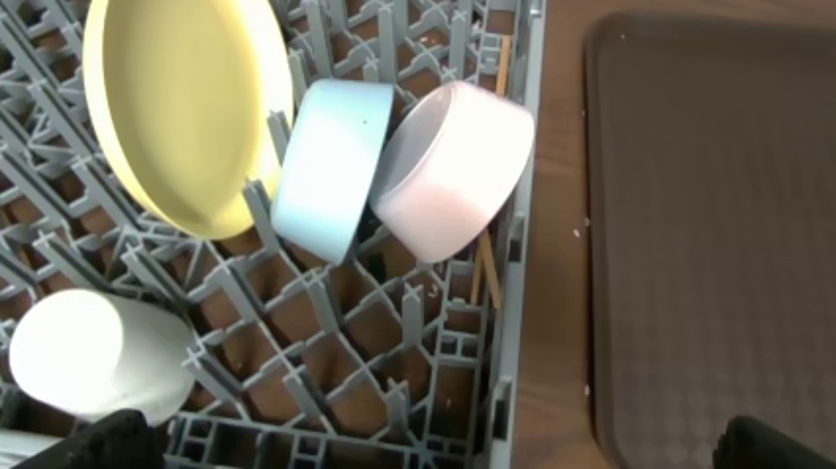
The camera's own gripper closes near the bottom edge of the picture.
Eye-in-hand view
TCP lateral offset to the white cup at 99,348:
17 centimetres to the left
tool tip to the light-blue bowl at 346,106:
28 centimetres
left or right from the jaws to the yellow plate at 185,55:
Left
